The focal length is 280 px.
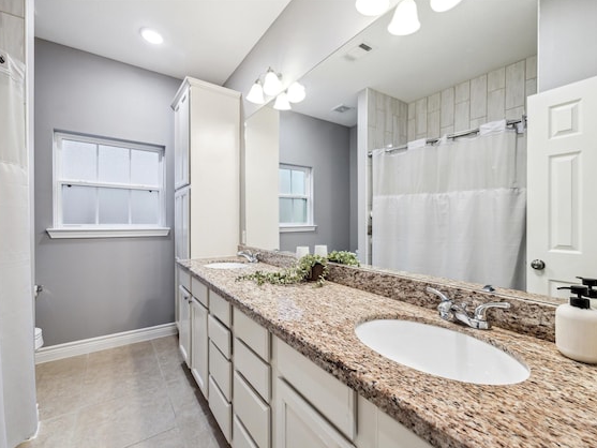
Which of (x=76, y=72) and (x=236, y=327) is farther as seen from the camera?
(x=76, y=72)

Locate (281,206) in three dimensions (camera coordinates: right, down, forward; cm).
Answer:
(-13, -13, 205)

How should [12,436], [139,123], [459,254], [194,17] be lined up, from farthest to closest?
1. [139,123]
2. [194,17]
3. [12,436]
4. [459,254]

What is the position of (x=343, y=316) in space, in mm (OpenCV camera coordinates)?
(153, 317, 951)

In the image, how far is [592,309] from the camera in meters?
0.65

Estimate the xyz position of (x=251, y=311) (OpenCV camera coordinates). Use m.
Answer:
(-0.18, 0.33, 1.03)

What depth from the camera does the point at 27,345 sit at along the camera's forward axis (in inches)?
51.7

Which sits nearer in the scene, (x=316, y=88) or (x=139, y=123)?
(x=316, y=88)

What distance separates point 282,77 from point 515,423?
2163 mm

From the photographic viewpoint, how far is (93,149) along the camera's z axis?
101 inches

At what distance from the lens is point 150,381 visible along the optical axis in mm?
2023

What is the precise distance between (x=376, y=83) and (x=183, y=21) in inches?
67.2

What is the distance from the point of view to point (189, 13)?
200cm

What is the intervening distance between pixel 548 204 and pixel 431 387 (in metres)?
0.64

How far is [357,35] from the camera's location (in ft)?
4.59

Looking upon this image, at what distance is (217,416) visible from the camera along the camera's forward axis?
1.46 m

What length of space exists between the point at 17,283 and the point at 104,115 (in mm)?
1832

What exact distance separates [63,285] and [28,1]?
6.65 ft

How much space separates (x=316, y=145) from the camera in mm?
1763

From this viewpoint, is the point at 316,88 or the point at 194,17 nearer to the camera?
the point at 316,88

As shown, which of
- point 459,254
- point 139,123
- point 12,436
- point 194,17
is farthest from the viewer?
point 139,123

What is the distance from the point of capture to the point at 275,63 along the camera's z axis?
6.86 feet

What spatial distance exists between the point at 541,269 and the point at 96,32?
3155 millimetres
